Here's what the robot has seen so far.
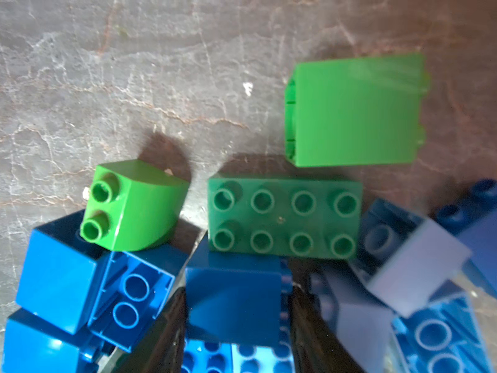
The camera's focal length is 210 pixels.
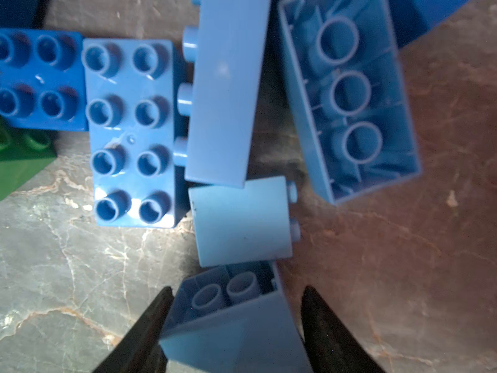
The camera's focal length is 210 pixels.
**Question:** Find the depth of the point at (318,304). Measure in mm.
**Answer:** Roughly 80 mm.

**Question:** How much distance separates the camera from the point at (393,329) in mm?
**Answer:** Roughly 113 mm.

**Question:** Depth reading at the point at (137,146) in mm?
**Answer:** Roughly 74 mm.

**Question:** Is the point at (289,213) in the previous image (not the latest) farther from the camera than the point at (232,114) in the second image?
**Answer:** Yes.

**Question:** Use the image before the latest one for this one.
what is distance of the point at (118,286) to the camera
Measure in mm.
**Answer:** Roughly 105 mm.

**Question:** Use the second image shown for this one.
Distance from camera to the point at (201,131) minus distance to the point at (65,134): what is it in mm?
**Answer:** Roughly -28 mm.

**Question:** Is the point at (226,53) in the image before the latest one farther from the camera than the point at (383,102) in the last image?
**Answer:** Yes.

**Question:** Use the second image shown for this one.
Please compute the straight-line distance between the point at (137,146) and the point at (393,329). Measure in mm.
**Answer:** Roughly 146 mm.

